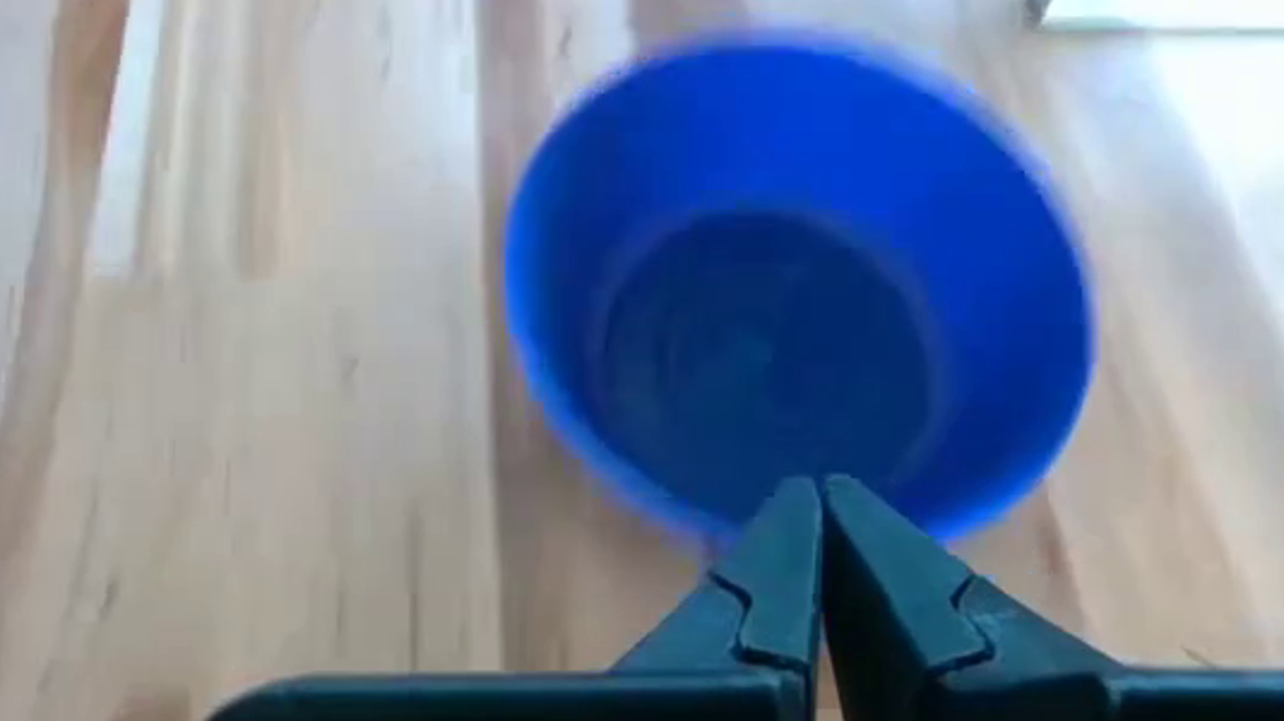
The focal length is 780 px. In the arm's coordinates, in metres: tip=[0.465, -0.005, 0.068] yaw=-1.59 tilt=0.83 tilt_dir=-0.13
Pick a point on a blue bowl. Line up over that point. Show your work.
Blue bowl: pixel (797, 301)
Where the gripper would land: (764, 600)
Offset right in the image ≈ 0.009 m
Offset up in the image ≈ 0.071 m
Image right, in the arm's axes = (cos(yaw), sin(yaw)) = (cos(-1.59), sin(-1.59)) = (-0.019, -1.000)
Image up, in the arm's axes = (-sin(yaw), cos(yaw)) = (1.000, -0.019)
Move = offset right × image right + offset up × image up = 0.009 × (-0.019, -1.000) + 0.071 × (1.000, -0.019) = (0.071, -0.010) m
New position = tip + move = (0.465, -0.005) + (0.071, -0.010) = (0.536, -0.015) m
Length of the move = √(0.071² + (-0.010)²) = 0.072 m
Lined up to begin with (within 0.02 m)? 0.072 ≥ 0.02, so no
